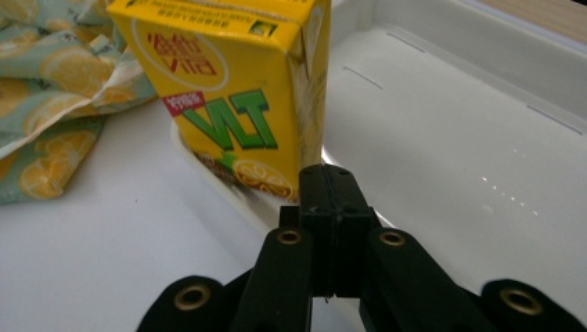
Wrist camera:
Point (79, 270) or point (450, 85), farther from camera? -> That would be point (450, 85).
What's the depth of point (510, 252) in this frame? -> Looks like 0.157 meters.
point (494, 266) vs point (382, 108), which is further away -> Point (382, 108), it's more distant.
